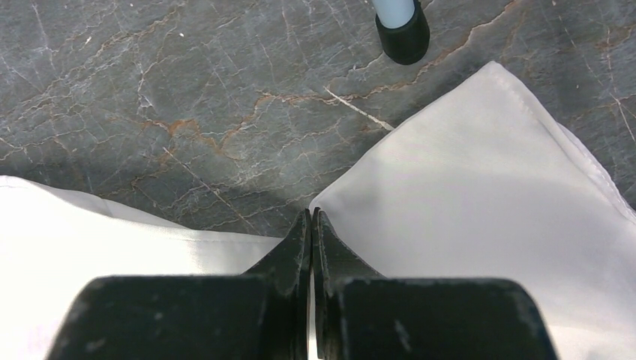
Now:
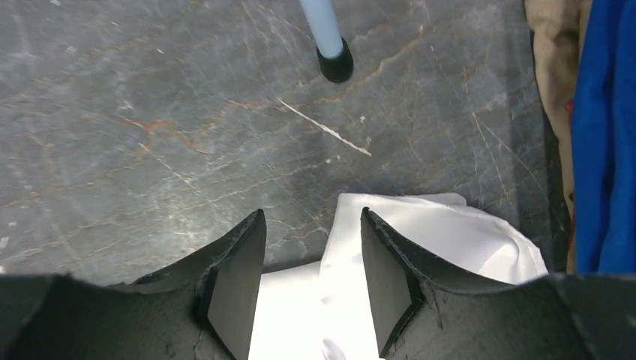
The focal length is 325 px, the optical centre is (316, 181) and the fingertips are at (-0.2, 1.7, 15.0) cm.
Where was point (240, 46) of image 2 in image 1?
[276, 22]
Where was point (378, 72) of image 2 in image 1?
[466, 45]
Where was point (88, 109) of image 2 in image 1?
[109, 108]
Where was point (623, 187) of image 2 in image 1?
out of view
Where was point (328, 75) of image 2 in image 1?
[393, 53]
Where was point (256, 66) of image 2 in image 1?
[297, 46]
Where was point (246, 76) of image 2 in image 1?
[284, 60]
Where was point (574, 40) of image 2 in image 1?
out of view
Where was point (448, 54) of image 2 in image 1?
[582, 10]
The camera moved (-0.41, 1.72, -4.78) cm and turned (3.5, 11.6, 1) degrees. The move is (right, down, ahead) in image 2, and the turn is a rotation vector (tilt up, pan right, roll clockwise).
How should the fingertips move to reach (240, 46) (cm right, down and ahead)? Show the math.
Match in image 1: (276, 22)
Lens distortion: small
Without the rotation = (276, 22) rotated by (-3.5, -11.6, -1) degrees = (206, 40)
Parallax in x = 206 − 240 = -34 px
Pixels from centre = 206 − 316 = -110 px
Depth = (focal length × move right − pixels from centre × move ahead) ÷ parallax = (325 × (-0.41) − (-110) × (-4.78)) ÷ (-34) = (-133.25 − 525.8) ÷ (-34) = -659.05 ÷ (-34) = 19.4 cm
Right of the camera = (x − centre x) × depth ÷ focal length = (240 − 316) × 19.4 ÷ 325 = -4.5 cm
Down from the camera = (y − centre y) × depth ÷ focal length = (46 − 181) × 19.4 ÷ 325 = -8.1 cm
From the fingertips = (right, down, depth) − fingertips = (-4.5, -8.1, 19.4) − (-0.2, 1.7, 15.0) = (-4.3, -9.8, 4.4) cm
Would closing now pinch that exact spot? no
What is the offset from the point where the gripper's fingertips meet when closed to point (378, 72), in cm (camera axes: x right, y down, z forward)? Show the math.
Match in image 1: (466, 45)
Lens distortion: small
Without the rotation = (466, 45) rotated by (-3.5, -11.6, -1) degrees = (388, 74)
Parallax in x = 388 − 378 = 10 px
Pixels from centre = 388 − 316 = 72 px
Depth = (focal length × move right − pixels from centre × move ahead) ÷ parallax = (325 × (-0.41) − 72 × (-4.78)) ÷ 10 = (-133.25 − (-344.16)) ÷ 10 = 210.91 ÷ 10 = 21.1 cm
Right of the camera = (x − centre x) × depth ÷ focal length = (378 − 316) × 21.1 ÷ 325 = 4.0 cm
Down from the camera = (y − centre y) × depth ÷ focal length = (72 − 181) × 21.1 ÷ 325 = -7.1 cm
From the fingertips = (right, down, depth) − fingertips = (4.0, -7.1, 21.1) − (-0.2, 1.7, 15.0) = (4.2, -8.8, 6.1) cm
Would closing now pinch that exact spot? no
